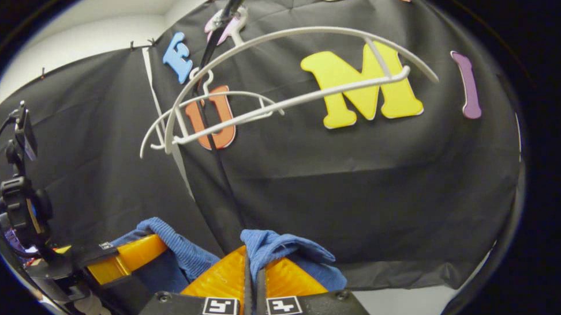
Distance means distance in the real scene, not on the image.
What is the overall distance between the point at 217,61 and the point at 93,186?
1.022m

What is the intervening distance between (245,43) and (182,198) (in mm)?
1002

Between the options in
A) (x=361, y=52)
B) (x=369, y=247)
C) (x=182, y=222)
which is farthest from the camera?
(x=182, y=222)

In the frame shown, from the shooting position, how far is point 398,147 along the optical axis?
52.2 cm

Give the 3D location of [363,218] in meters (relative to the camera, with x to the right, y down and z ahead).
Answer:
(0.342, 0.264, 0.652)

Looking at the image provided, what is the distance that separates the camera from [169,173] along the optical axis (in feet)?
2.914

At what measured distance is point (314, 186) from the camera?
0.689m

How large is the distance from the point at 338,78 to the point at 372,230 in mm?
666

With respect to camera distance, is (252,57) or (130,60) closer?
(252,57)

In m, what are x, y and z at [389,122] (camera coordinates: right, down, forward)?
(0.356, -0.133, 0.512)

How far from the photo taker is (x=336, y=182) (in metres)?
0.650

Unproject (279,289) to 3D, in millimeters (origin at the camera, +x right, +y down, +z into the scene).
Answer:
(3, 75, 71)

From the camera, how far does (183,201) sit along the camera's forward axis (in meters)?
0.924

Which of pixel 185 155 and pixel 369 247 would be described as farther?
pixel 185 155

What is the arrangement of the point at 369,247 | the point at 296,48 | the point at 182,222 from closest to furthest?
1. the point at 296,48
2. the point at 369,247
3. the point at 182,222

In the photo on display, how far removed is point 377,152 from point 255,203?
0.575m

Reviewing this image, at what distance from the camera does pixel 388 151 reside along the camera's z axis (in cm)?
54.3

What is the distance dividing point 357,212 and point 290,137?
1.363ft

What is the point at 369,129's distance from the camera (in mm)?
548

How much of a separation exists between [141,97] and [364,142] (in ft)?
3.778

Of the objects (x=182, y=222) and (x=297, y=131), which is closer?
(x=297, y=131)

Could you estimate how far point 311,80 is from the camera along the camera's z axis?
577mm

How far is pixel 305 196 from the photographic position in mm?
714
